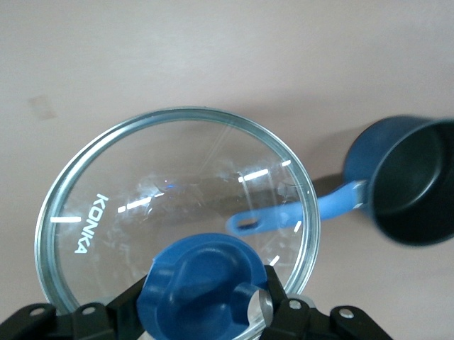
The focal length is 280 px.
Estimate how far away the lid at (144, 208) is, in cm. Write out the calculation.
Actual size ~ 19.4 cm
Edges: (39, 217), (314, 194)
Apparent size = sqrt((314 - 39)**2 + (217 - 194)**2) = 276 px
Distance = focal length * actual size / apparent size = 280 * 19.4 / 276 = 19.7 cm
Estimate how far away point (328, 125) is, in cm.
38.4
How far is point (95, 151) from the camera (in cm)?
17.1
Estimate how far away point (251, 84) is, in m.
0.359
